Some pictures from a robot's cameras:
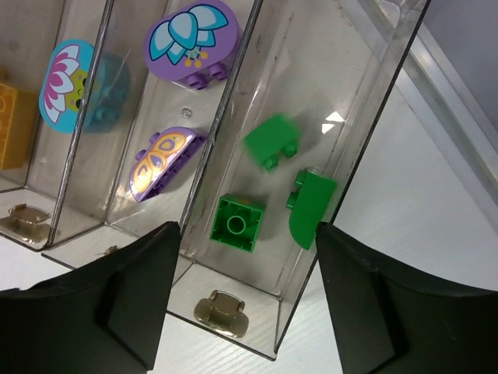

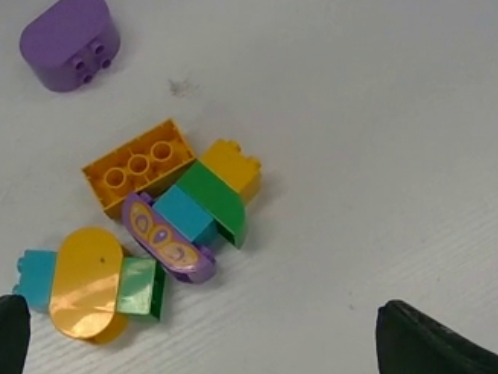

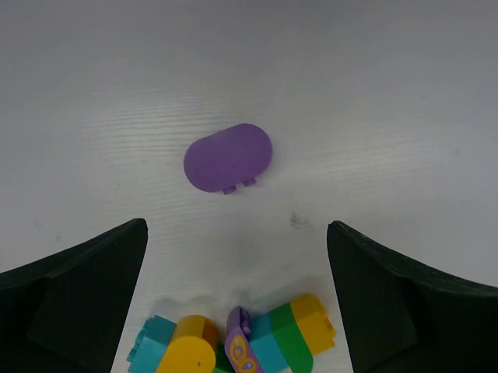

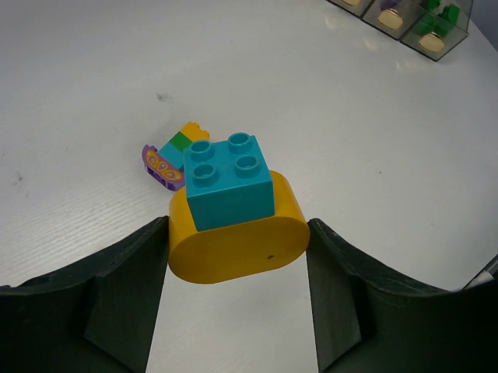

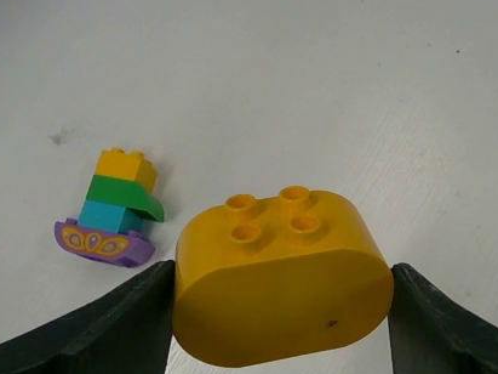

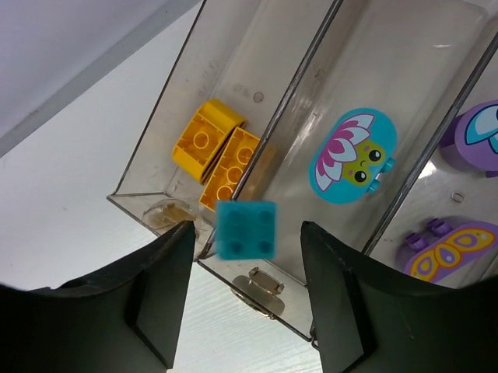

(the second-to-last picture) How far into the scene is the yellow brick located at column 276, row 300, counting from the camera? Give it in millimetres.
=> The depth is 123 mm.
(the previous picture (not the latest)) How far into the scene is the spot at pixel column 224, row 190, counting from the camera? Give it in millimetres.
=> Approximately 360 mm.
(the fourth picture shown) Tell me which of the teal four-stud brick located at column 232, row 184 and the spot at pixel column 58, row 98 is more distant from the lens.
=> Probably the spot at pixel column 58, row 98.
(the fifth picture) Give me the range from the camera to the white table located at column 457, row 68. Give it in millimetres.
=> 361 mm.
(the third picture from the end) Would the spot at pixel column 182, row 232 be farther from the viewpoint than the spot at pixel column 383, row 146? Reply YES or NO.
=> NO
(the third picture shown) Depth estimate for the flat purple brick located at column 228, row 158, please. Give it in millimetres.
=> I'd estimate 207 mm.
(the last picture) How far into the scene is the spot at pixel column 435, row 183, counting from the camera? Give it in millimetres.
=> About 203 mm from the camera.
